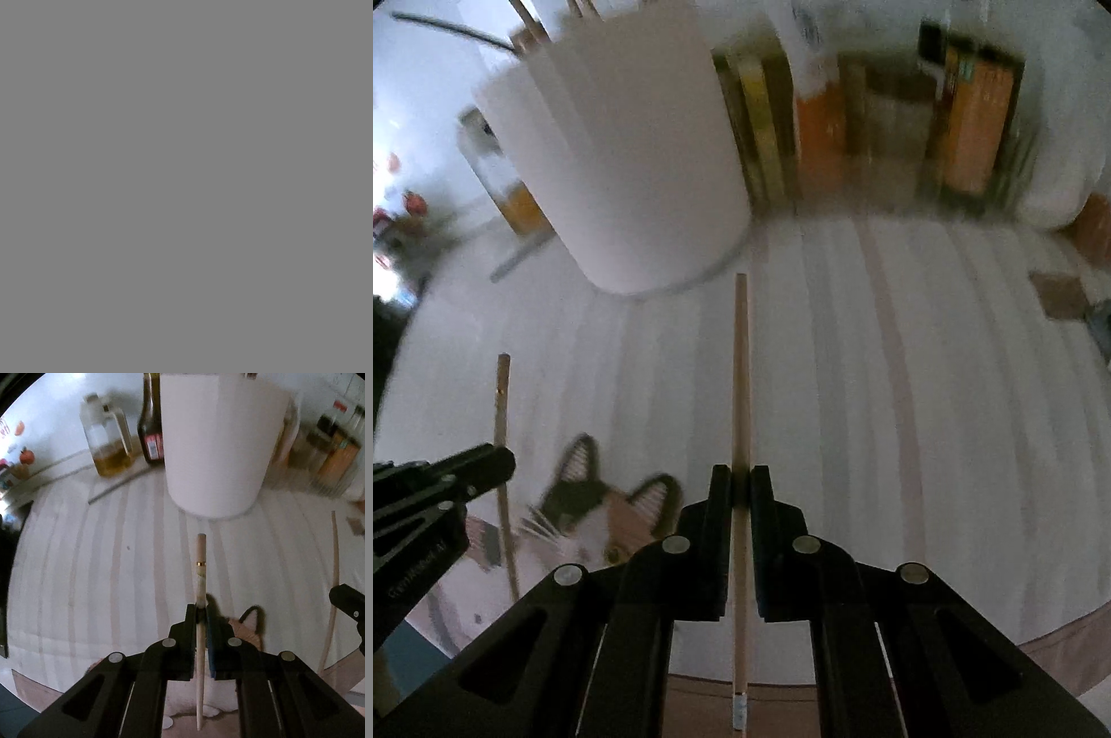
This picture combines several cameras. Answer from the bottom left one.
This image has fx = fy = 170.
From the look of it, the pale chopstick located at (201, 575) is 12.8 cm from the camera.
From where the picture was taken, the striped white cloth located at (100, 570) is about 22.7 cm away.
In this image, the depth of the tall white utensil holder located at (215, 443) is roughly 13.6 cm.
Weighing point (149, 669) against point (106, 468) for camera distance, the nearer is point (149, 669).
In this photo, of point (338, 525) and point (330, 648), the one closer to the camera is point (330, 648).
The range from the camera to point (121, 520) is 25.8 cm.
